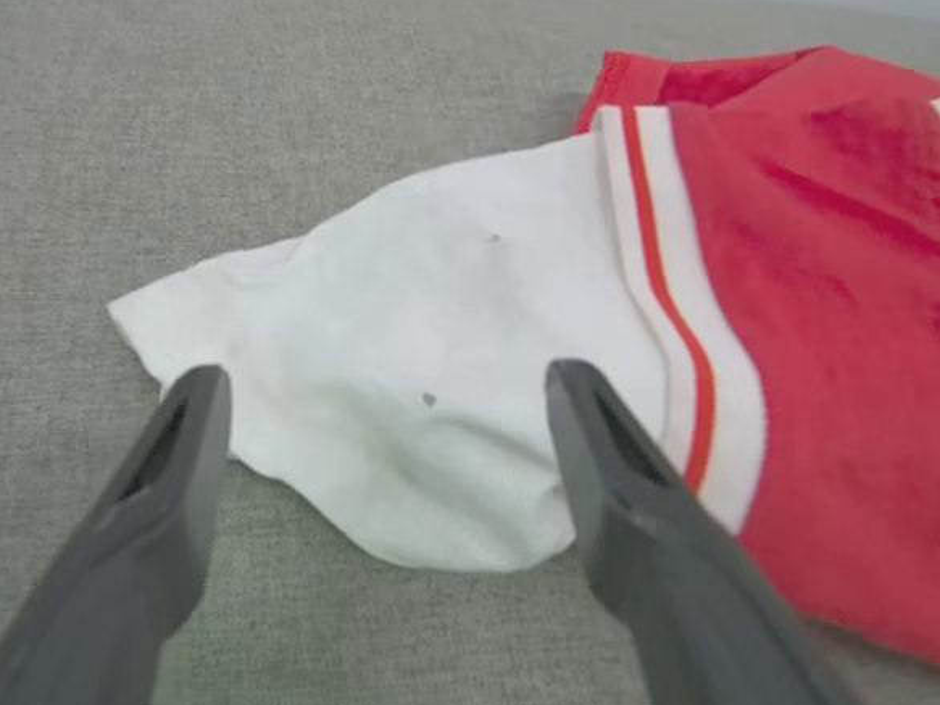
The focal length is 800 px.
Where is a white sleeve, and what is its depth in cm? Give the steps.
Location: (387, 326)
Endpoints: (247, 463), (634, 304)
Size in pixels = √((634 - 247)² + (463 - 304)²) = 418 px
Physical size ≈ 8.8 cm
Depth = focal length · physical size / size in pixels = 800 · 8.8 / 418 = 16.8 cm
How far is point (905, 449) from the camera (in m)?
0.151
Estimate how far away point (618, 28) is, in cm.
31.0
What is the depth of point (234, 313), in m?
0.185
